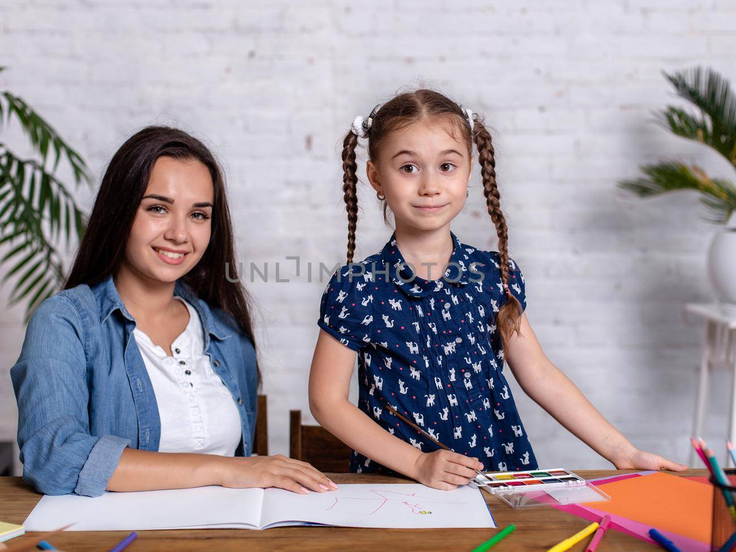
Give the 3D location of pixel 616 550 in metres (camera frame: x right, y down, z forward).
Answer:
(0.28, 0.31, 0.87)

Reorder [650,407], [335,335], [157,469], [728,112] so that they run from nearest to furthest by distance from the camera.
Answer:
[157,469] → [335,335] → [728,112] → [650,407]

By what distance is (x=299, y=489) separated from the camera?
40.9 inches

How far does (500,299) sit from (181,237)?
0.58m

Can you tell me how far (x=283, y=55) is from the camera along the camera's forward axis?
2.40 metres

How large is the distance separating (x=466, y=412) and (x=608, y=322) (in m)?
1.38

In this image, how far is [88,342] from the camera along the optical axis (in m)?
1.26

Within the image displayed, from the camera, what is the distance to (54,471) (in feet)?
3.33

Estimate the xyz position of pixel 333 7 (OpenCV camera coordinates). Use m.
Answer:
(-0.11, -0.85, 2.39)

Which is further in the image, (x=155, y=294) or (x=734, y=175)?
(x=734, y=175)

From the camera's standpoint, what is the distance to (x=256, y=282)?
249cm

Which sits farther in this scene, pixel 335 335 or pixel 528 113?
pixel 528 113

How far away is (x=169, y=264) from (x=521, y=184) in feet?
4.75

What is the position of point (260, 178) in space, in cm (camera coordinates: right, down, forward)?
(-34, -31, 243)

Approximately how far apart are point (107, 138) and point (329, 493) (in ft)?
5.62

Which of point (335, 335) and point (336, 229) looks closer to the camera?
point (335, 335)

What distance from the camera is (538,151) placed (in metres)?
2.47

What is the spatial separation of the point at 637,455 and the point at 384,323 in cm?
45

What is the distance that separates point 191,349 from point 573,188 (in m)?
1.51

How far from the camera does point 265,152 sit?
95.5 inches

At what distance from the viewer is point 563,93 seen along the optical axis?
2458 millimetres

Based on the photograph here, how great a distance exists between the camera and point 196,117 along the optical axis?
239 centimetres

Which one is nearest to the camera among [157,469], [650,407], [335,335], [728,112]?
[157,469]
